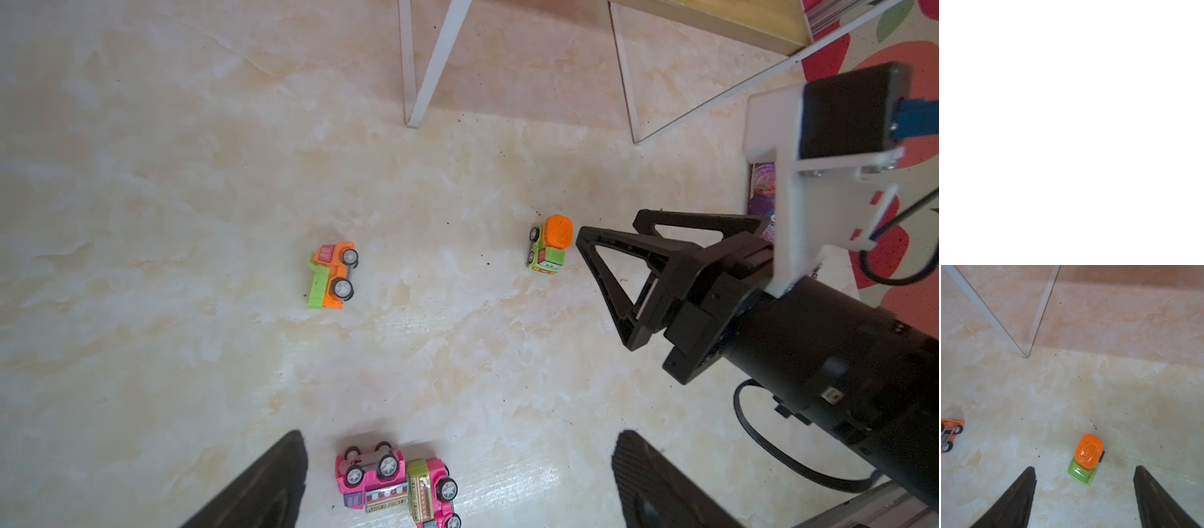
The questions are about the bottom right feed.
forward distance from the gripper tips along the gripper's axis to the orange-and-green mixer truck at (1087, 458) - 4 cm.
